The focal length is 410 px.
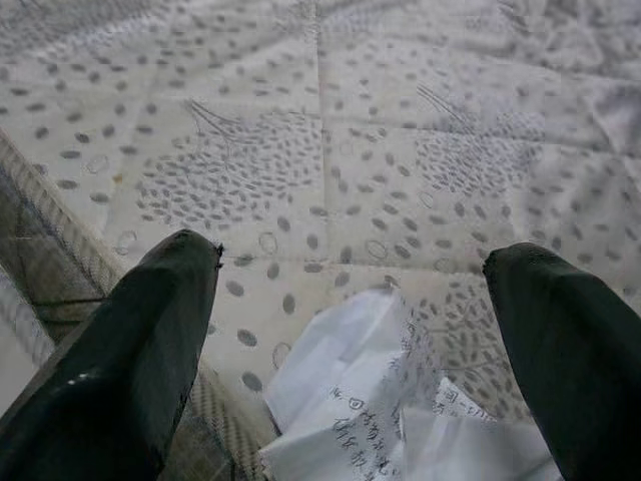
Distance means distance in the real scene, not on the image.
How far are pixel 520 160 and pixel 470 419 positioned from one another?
17.0 cm

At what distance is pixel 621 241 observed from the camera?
22.4 cm

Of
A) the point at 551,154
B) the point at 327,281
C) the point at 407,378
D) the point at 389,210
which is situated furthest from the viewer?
the point at 551,154

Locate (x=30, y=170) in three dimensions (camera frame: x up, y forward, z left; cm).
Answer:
(3.2, 19.5, 13.7)

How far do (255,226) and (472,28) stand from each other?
27.1cm

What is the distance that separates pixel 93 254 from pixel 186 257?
11.3cm

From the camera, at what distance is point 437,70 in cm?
29.3

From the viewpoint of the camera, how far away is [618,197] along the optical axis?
24.5cm

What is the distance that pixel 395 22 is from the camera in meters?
0.322

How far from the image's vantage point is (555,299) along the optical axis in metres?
0.072

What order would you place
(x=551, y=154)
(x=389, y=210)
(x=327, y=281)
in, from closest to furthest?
(x=327, y=281)
(x=389, y=210)
(x=551, y=154)

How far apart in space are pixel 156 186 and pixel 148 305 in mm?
146

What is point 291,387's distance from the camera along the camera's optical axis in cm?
15.1

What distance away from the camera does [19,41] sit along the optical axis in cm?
24.4

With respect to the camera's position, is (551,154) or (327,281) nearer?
(327,281)

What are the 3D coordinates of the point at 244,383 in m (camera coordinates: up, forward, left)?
(-0.053, 0.151, 0.027)

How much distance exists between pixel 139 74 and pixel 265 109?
0.079m

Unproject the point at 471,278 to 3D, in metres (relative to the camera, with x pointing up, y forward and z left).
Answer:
(-0.019, 0.194, -0.072)

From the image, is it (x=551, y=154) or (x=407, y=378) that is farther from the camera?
(x=551, y=154)

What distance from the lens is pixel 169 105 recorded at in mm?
232

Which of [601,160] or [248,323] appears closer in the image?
[248,323]

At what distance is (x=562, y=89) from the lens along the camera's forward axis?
0.999 feet

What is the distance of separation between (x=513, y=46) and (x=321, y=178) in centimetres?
23.1
